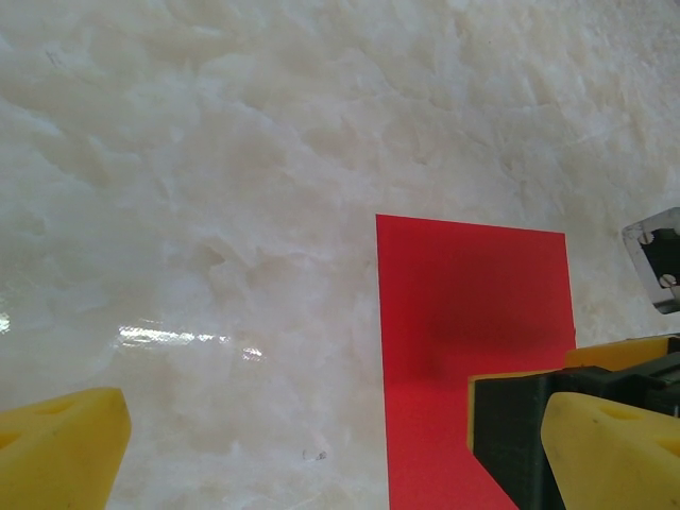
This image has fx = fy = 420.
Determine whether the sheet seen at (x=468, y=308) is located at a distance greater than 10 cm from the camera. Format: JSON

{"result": true}

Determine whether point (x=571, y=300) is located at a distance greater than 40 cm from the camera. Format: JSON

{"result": false}

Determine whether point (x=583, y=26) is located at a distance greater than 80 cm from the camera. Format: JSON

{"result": false}

